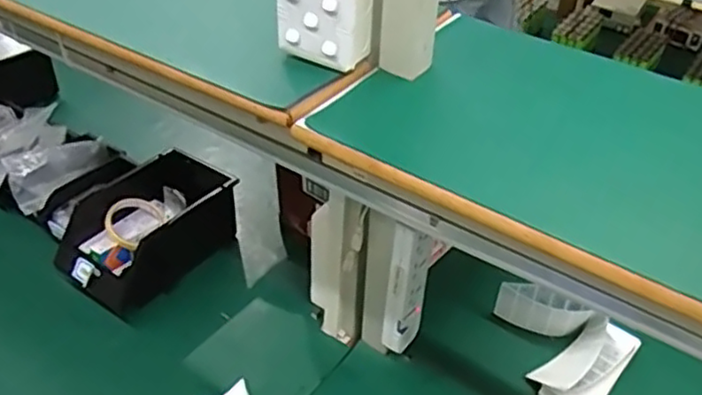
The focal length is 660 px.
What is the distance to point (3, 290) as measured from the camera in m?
1.003

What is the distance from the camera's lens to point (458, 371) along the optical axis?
36.52 inches

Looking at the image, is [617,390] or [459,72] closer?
[459,72]

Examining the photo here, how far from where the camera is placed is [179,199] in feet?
3.801

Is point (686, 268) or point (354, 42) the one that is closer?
point (686, 268)

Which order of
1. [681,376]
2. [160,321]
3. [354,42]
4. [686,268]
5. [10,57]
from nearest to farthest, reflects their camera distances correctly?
[686,268], [354,42], [681,376], [160,321], [10,57]

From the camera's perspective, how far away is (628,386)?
921 mm

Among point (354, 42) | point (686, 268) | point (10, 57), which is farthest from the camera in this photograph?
point (10, 57)

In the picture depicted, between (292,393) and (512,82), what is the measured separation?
512mm

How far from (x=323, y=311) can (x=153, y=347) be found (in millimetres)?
251

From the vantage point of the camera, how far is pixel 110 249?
1.048 metres

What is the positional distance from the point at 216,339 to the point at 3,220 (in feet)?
1.669

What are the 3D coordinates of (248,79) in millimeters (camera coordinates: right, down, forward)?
(-243, -280, 1569)

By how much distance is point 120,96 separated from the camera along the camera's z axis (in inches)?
57.37

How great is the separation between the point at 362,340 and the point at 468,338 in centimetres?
16.4

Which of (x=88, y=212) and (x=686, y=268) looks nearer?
(x=686, y=268)

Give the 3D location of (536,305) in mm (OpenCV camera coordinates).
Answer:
(277, 162, 978)

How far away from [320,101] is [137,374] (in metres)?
0.538

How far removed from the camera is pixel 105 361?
3.124 ft

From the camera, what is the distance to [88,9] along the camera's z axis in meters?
1.172

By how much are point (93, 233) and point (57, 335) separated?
0.557 feet

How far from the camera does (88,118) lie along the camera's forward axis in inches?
62.18

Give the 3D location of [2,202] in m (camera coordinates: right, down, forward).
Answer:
(-0.637, 0.008, 1.233)
